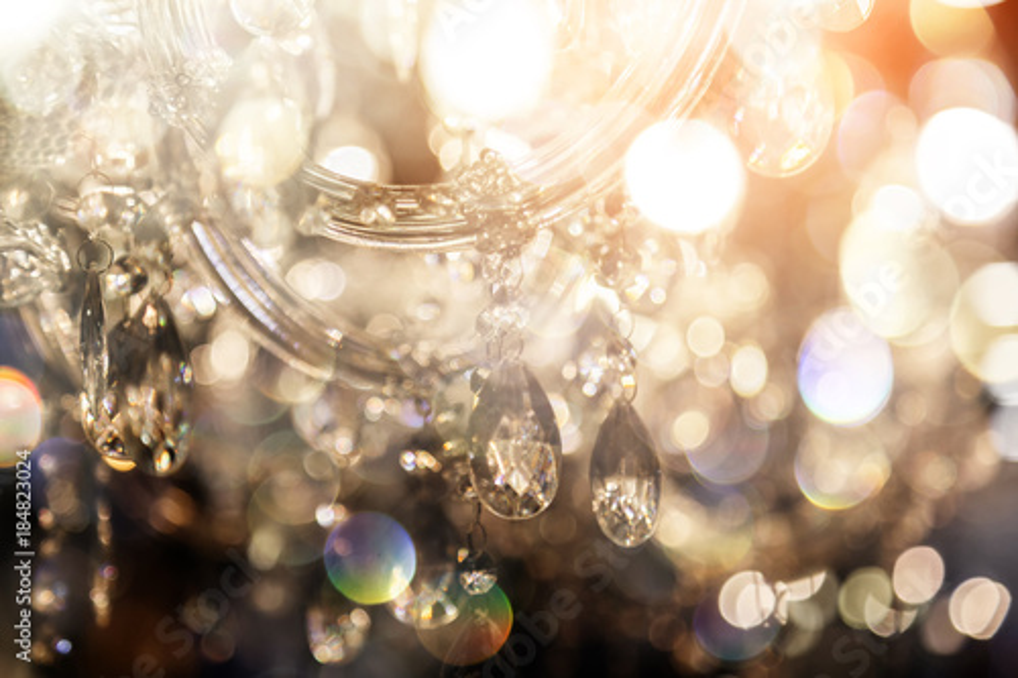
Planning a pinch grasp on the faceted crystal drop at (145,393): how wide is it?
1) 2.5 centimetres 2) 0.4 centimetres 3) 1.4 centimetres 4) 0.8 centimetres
1)
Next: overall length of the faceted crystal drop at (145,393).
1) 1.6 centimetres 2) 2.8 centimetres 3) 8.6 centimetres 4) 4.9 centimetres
4)
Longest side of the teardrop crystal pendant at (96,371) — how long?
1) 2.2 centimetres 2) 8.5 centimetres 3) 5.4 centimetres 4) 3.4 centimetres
3)
